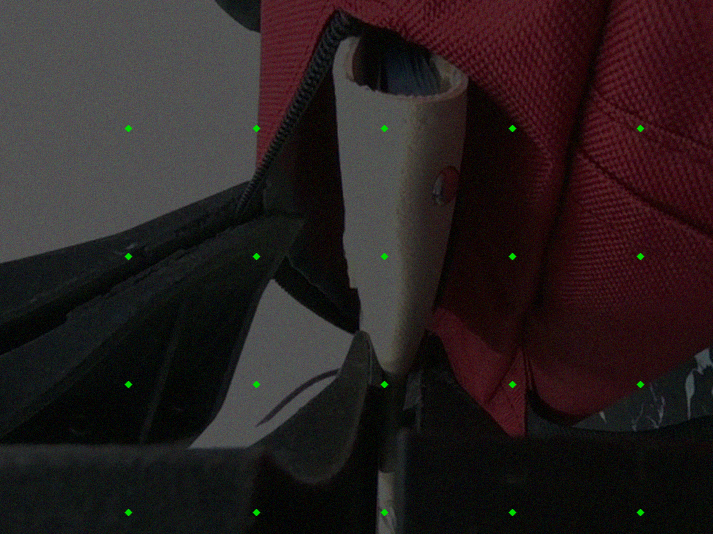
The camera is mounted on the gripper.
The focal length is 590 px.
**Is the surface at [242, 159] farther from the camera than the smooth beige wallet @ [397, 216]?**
yes

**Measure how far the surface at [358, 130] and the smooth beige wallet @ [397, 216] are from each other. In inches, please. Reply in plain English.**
distance from the surface at [358, 130] to the smooth beige wallet @ [397, 216] is roughly 0.6 in

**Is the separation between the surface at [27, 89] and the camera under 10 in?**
no

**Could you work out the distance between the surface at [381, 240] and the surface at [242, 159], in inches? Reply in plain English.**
The segment joining the surface at [381, 240] and the surface at [242, 159] has a length of 26.7 in.

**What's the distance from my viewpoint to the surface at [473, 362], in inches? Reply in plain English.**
The surface at [473, 362] lies at roughly 6.5 in from the camera.

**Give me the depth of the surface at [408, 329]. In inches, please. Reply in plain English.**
In camera coordinates, the surface at [408, 329] has a depth of 4.4 in.

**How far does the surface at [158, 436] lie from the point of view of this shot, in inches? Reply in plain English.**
The z-distance from the camera to the surface at [158, 436] is 7.1 in.

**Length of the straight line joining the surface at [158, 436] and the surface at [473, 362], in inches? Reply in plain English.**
In the real scene, the surface at [158, 436] and the surface at [473, 362] are separated by 3.7 in, point to point.

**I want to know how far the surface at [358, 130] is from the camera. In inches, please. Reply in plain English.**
From where the picture was taken, the surface at [358, 130] is about 3.7 in away.

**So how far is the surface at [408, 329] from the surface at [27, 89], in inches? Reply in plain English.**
The actual distance between the surface at [408, 329] and the surface at [27, 89] is close to 28.0 in.

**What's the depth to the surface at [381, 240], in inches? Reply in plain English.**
Measured from the camera, the surface at [381, 240] is 4.0 in away.

